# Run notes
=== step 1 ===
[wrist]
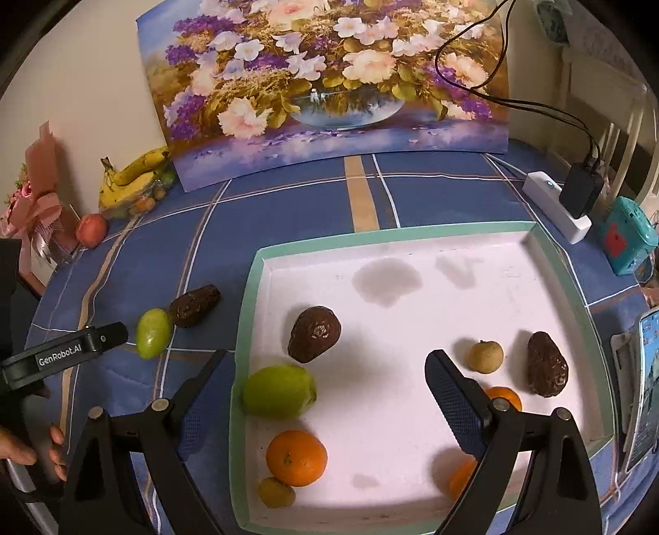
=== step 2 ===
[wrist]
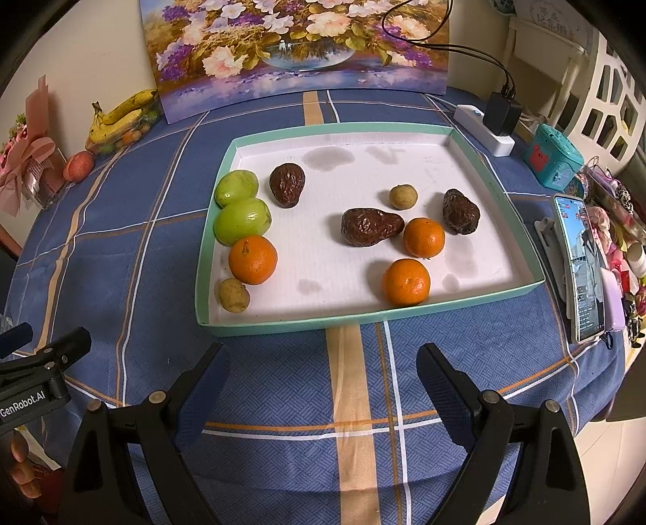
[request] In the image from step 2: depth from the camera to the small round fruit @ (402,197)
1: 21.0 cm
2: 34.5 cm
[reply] 1
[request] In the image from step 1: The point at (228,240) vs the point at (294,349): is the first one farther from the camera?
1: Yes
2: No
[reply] 1
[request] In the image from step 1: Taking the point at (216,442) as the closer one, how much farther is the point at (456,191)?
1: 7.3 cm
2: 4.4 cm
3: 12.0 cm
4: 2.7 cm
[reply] 3
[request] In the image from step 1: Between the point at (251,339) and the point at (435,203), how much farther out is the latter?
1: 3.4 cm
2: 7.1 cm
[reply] 2
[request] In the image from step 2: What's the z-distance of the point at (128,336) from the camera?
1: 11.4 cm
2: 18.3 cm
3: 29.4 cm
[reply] 2
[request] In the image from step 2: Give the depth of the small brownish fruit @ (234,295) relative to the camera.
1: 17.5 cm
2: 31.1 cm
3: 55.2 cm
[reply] 1
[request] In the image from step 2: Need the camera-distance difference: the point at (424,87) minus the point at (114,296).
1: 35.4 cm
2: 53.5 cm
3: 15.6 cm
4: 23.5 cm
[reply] 3
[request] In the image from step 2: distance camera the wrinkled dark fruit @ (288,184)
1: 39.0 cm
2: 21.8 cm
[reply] 2
